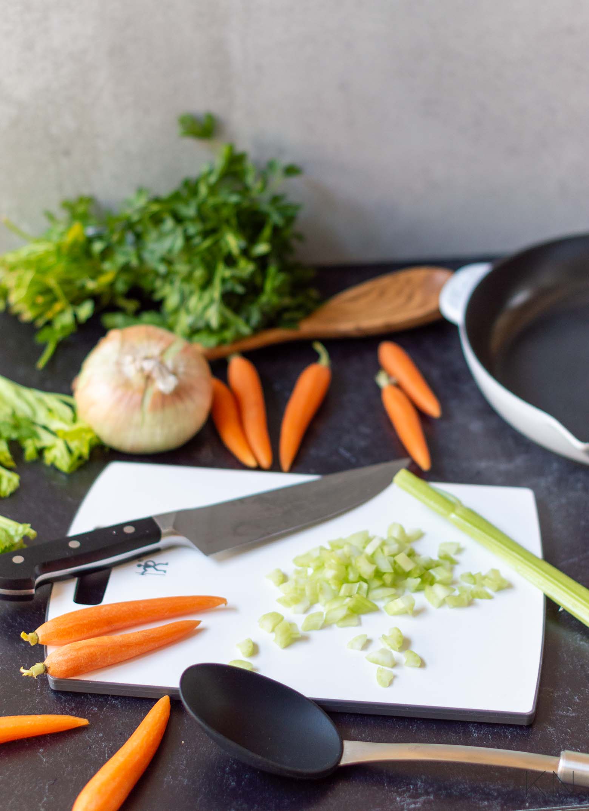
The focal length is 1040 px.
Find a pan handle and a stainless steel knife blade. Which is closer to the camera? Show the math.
Pan handle: at (461, 290), depth: about 82.9 cm
Stainless steel knife blade: at (276, 510), depth: about 66.0 cm
Comparison: 66.0 < 82.9
Answer: stainless steel knife blade
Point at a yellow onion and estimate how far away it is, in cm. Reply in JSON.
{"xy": [144, 390], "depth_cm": 69.6}
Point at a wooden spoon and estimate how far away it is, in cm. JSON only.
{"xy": [361, 311], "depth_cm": 85.1}
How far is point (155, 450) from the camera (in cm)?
71.8
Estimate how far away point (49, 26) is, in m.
0.762
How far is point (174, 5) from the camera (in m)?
0.771
